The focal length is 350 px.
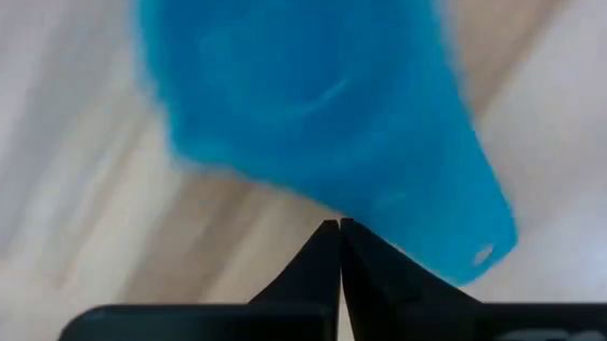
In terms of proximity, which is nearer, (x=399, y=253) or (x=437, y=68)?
(x=399, y=253)

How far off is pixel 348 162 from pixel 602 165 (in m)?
0.086

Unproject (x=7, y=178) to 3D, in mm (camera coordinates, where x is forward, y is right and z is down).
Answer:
(128, -109, 3)

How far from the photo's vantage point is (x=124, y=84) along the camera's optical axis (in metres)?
0.118

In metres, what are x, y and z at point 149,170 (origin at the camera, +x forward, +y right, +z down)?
(0.125, -0.055, 0.000)

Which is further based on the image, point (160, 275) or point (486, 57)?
point (160, 275)

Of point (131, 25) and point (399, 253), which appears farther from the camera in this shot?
point (131, 25)

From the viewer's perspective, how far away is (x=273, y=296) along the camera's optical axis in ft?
0.198

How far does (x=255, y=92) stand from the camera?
11.8 centimetres

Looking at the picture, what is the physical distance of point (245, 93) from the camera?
11.8cm

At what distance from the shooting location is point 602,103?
0.113m

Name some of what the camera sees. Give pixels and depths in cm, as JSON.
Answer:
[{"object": "handle", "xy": [390, 209], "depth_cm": 12.6}, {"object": "light blue measuring cup", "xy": [302, 94], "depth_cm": 11.7}]

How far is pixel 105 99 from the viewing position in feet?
0.391

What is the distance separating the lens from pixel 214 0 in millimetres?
111

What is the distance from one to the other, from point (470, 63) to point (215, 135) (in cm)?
8.7

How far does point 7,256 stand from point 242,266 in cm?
9.3

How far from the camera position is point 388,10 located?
11.0cm

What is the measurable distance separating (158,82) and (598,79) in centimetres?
14.4
